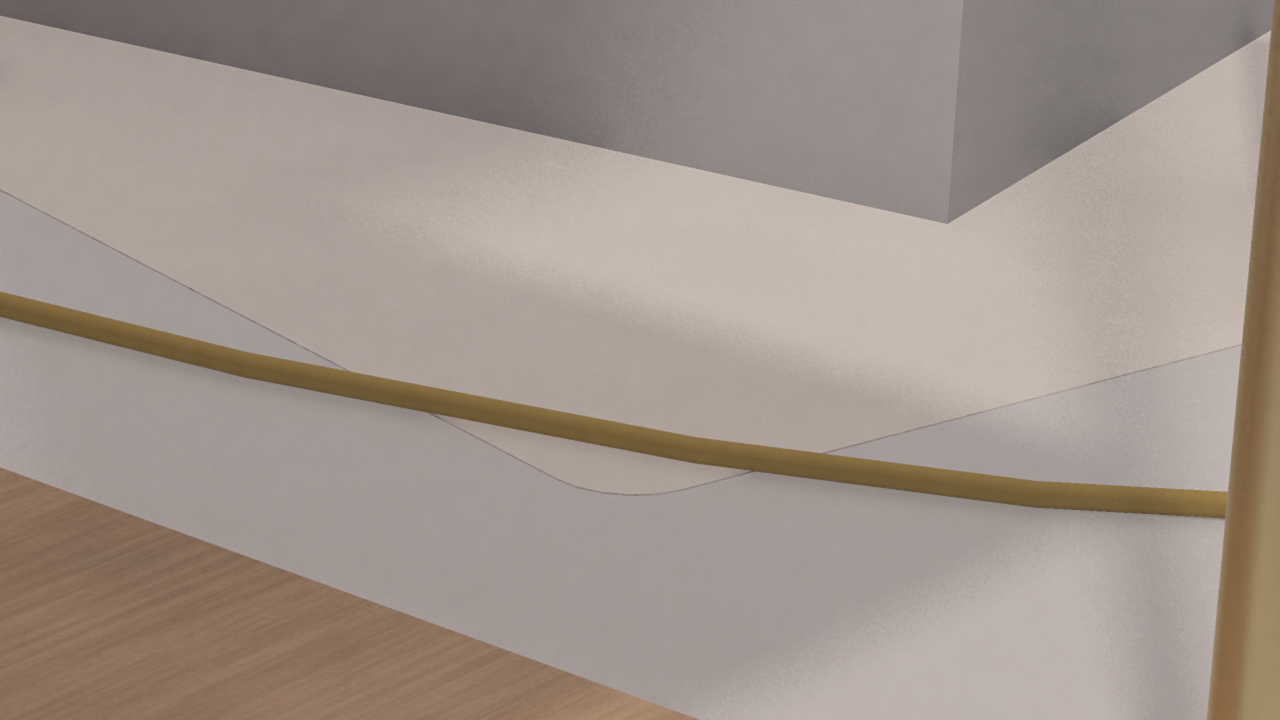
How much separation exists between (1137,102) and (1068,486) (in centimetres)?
18.3

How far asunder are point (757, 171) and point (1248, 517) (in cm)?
29.8

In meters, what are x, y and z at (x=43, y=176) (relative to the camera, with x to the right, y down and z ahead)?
(-0.094, -0.029, 0.795)

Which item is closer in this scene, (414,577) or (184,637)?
(184,637)

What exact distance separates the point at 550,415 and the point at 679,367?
0.04 m

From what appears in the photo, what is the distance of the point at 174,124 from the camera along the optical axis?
82.2 cm

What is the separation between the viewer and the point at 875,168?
0.80 m

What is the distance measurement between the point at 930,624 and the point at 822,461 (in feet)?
0.16

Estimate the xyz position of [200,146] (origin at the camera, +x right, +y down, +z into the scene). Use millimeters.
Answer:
(-71, -34, 812)

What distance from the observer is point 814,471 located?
68.8 cm

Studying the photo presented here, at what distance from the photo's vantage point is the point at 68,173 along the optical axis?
2.613ft

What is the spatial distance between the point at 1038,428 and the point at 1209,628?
7.1 centimetres

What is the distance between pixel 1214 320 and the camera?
2.484 ft

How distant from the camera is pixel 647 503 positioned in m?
0.68

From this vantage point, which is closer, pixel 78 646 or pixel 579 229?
pixel 78 646

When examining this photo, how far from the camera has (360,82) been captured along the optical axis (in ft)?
2.76

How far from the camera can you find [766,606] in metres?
0.65

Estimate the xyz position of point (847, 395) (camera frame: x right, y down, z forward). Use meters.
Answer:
(0.030, 0.005, 0.720)

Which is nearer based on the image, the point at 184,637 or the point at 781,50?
the point at 184,637

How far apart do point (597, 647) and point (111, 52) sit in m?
0.26

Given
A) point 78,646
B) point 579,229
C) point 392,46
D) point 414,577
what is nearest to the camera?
point 78,646

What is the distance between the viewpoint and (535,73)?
82.3 centimetres

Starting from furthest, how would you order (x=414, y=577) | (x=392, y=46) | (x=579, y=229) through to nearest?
(x=392, y=46), (x=579, y=229), (x=414, y=577)
